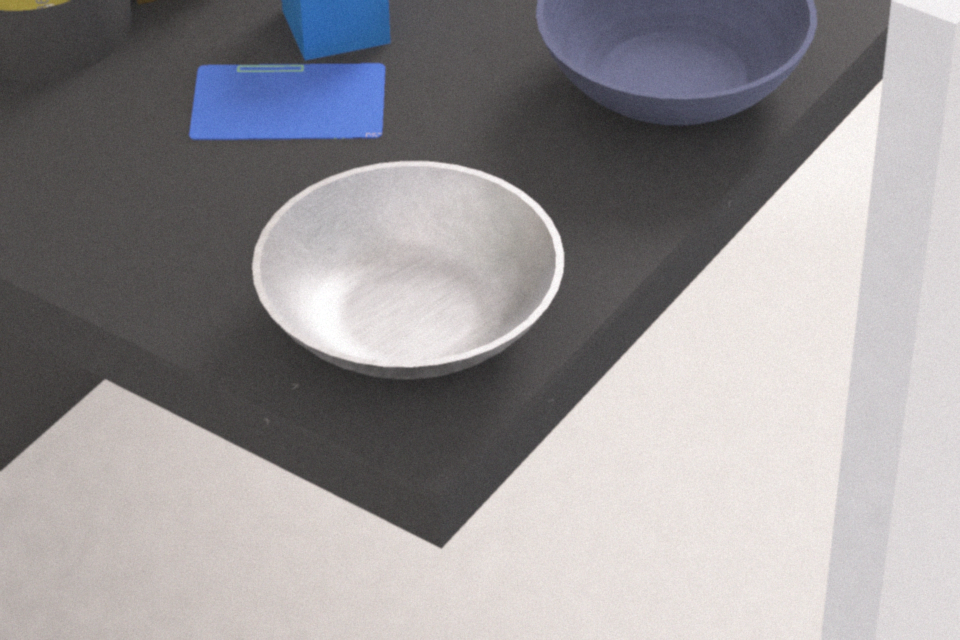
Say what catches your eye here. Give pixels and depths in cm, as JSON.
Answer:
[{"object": "bowl", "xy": [408, 268], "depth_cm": 112.2}]

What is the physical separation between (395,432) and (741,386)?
1.347 m

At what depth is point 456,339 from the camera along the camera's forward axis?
1.089 meters

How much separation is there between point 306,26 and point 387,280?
0.164m

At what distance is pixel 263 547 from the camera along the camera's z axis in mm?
2242

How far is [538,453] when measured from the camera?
2.319 m

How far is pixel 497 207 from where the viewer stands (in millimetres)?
1119

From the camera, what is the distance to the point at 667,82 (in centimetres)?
121.3

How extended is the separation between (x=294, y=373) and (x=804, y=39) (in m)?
0.281

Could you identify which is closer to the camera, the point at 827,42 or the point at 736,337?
the point at 827,42

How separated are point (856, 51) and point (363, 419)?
12.77 inches

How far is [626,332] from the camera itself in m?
1.121

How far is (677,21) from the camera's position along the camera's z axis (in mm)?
1242

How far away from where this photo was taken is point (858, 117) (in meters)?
2.658

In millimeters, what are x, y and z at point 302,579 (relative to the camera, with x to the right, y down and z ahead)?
(-147, 215, 2215)

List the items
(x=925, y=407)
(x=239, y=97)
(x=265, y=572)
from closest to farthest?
(x=925, y=407) → (x=239, y=97) → (x=265, y=572)

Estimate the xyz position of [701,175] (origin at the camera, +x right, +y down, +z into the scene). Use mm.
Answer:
(97, -63, 1171)

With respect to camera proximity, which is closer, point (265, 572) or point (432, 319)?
point (432, 319)
